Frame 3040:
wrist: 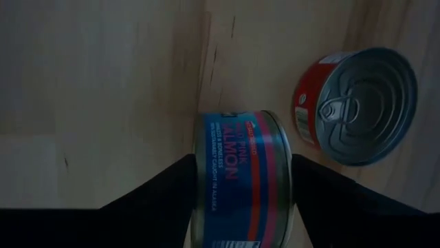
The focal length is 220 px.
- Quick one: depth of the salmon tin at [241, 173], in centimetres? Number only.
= 9.7
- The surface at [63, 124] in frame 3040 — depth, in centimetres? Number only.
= 14.8
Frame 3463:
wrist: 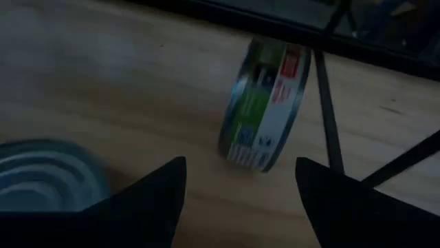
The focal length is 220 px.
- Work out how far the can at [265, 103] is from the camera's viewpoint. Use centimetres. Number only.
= 11.2
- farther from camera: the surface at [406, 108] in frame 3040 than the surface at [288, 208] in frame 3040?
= Yes
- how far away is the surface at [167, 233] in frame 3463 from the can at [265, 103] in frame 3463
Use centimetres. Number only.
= 7.2
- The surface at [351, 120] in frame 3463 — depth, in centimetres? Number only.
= 21.7
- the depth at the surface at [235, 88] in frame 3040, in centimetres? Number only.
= 16.7
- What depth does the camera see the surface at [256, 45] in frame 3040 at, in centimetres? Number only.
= 16.3
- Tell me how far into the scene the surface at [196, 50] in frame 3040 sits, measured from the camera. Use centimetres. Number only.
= 15.5
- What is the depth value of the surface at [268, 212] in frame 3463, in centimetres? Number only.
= 15.1
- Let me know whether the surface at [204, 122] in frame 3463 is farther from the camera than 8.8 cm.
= Yes
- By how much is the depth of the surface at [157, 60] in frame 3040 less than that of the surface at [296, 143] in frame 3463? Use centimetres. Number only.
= 3.9
